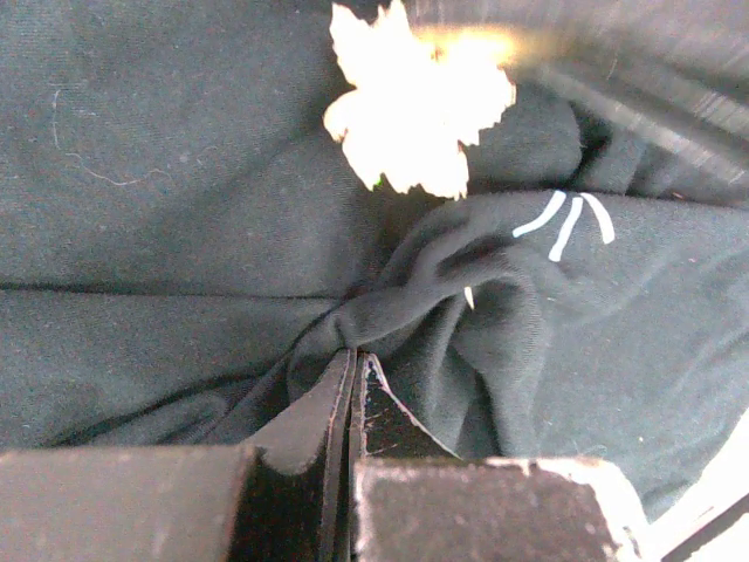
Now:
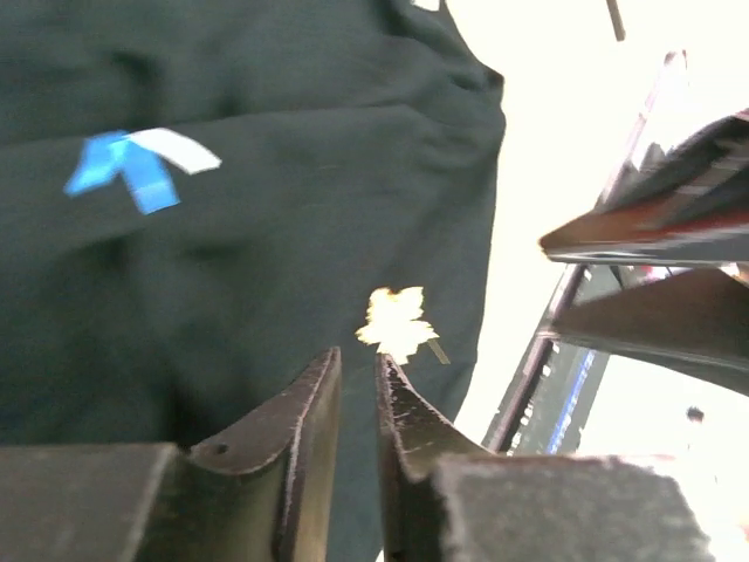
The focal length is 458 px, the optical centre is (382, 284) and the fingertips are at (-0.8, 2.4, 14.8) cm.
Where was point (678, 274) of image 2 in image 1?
out of view
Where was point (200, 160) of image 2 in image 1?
[605, 231]
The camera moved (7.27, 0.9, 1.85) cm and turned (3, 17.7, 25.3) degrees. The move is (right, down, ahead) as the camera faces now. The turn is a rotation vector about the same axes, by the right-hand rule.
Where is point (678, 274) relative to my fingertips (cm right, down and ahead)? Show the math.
Same point in image 1: out of view, so can't triangulate
Estimated depth ~ 19.7 cm
Right of the camera ~ 12.9 cm
Down from the camera ~ -0.4 cm
Offset = (right, down, depth) - fingertips = (12.9, -0.4, 19.7) - (-0.8, 2.4, 14.8) = (13.7, -2.8, 4.9) cm
Is that point where the fingertips would close? no
